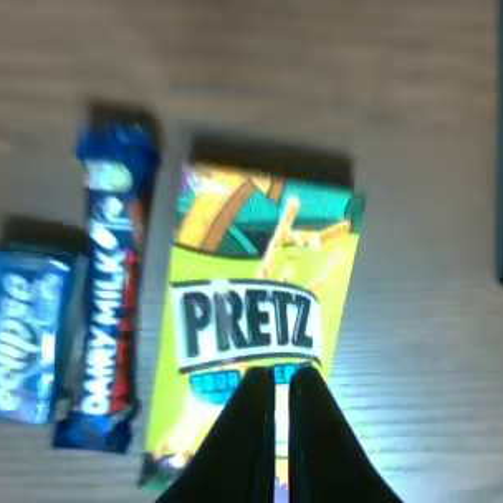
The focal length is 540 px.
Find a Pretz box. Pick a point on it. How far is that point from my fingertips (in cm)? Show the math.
Where the fingertips would meet: pixel (274, 396), depth ≈ 9.5 cm
Pretz box: pixel (260, 272), depth ≈ 22.7 cm
Ahead = object depth − fingertip depth = 22.7 − 9.5 = 13.2 cm
Right of the fingertips ≈ -0.7 cm
Down from the fingertips ≈ -0.6 cm
Straight-line distance = √(ahead² + right² + down²) = √(13.2² + (-0.7)² + (-0.6)²) = 13.2 cm
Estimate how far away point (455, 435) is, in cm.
27.9
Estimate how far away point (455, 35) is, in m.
0.248
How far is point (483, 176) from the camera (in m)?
0.259
